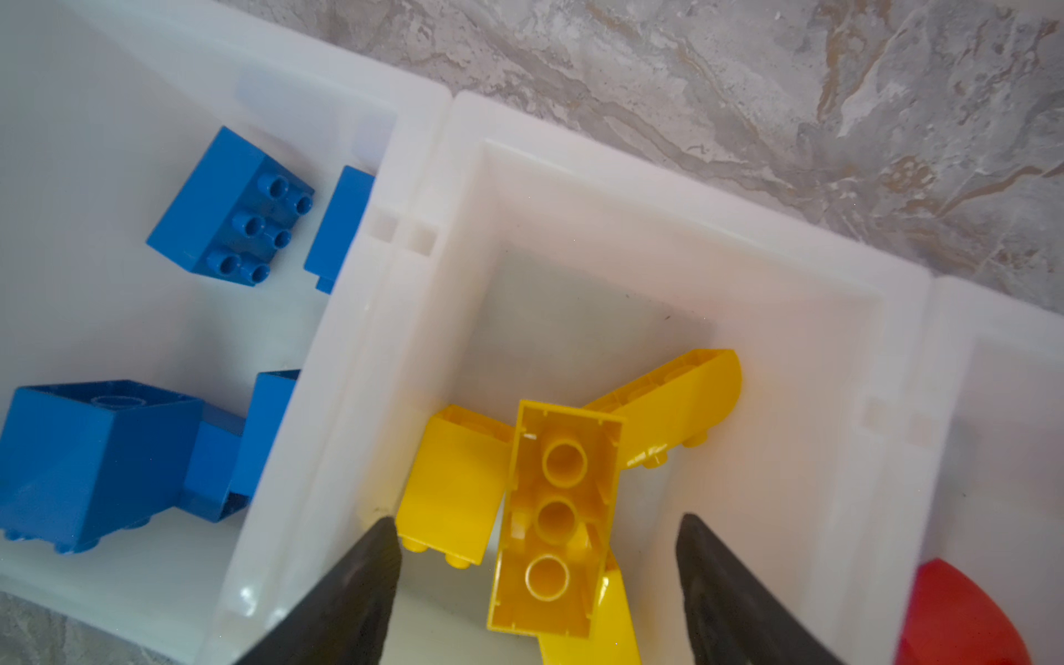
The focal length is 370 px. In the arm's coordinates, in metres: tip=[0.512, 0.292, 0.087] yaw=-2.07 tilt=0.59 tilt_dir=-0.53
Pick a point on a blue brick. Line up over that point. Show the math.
Blue brick: pixel (241, 201)
Going straight down, the gripper lands at: (533, 515)
Offset right in the image: about -0.106 m
Offset up in the image: about 0.097 m
Image right, in the arm's axes = (cos(yaw), sin(yaw)) = (cos(-2.07), sin(-2.07)) = (-0.479, -0.878)
Image up, in the arm's axes = (-sin(yaw), cos(yaw)) = (0.878, -0.479)
Move = offset right * image right + offset up * image up = -0.106 * (-0.479, -0.878) + 0.097 * (0.878, -0.479) = (0.136, 0.047) m
Target = tip + move = (0.512, 0.292) + (0.136, 0.047) = (0.648, 0.339) m
Length of the move = sqrt(0.136^2 + 0.047^2) = 0.144 m
Already lined up (within 0.02 m)? 0.144 >= 0.02, so no
